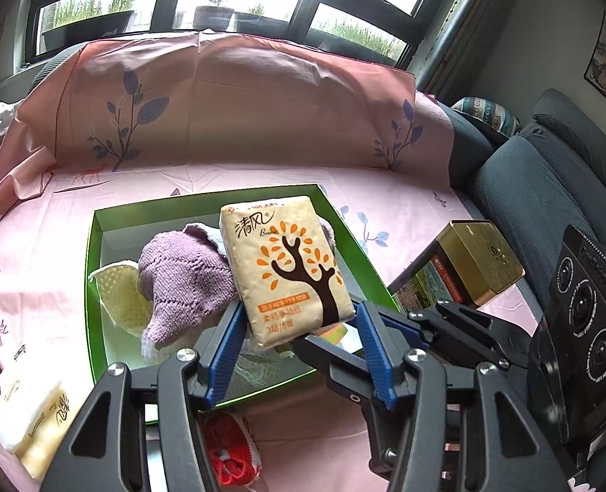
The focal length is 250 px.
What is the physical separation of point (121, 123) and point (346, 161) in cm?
46.7

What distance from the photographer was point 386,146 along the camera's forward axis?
552 millimetres

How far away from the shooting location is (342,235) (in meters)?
0.291

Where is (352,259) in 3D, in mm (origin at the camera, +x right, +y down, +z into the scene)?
(56, 15, 281)

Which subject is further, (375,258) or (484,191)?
(484,191)

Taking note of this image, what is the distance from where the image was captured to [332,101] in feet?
1.501

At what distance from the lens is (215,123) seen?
0.394 meters

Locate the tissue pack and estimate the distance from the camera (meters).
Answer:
(285, 270), 0.115 meters

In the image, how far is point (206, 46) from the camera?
317 mm

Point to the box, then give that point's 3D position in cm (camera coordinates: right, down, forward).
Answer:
[96, 237], at (-20.4, -0.8, 18.7)

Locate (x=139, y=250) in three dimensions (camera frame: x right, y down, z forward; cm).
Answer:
(-19.0, 0.6, 24.7)

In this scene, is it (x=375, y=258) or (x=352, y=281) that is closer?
(x=352, y=281)

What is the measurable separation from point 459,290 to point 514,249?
0.667 meters

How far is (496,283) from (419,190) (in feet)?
1.437

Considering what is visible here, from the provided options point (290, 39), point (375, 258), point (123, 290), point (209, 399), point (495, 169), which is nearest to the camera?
point (209, 399)

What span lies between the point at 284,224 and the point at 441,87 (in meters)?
1.355

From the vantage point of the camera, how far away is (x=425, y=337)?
11.6 cm

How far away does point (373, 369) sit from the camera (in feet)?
0.273

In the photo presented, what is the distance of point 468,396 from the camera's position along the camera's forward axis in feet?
0.199
